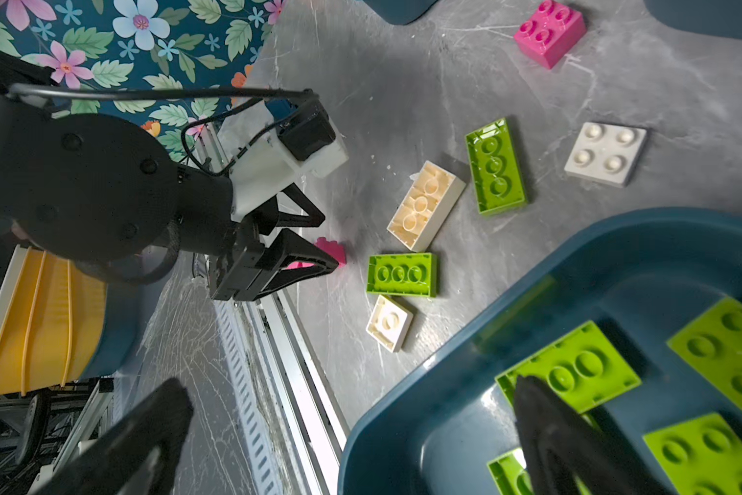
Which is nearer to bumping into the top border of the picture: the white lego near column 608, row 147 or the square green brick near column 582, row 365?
The white lego
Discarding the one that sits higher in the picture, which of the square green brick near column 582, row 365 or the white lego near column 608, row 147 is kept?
The square green brick
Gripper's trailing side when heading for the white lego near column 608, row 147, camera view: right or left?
Left
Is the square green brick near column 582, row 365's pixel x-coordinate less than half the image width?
No
